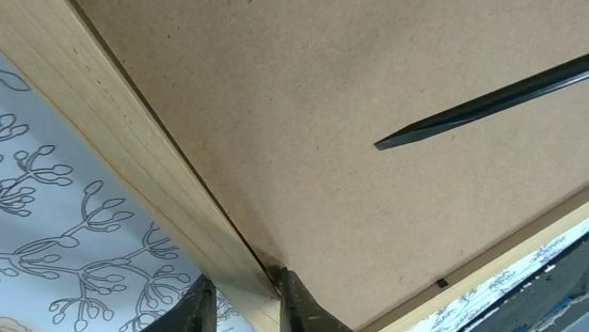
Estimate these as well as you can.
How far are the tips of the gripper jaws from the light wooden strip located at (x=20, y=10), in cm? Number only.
10.3
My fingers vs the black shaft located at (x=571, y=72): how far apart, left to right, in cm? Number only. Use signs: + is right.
+6.2
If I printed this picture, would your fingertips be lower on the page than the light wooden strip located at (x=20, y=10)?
yes
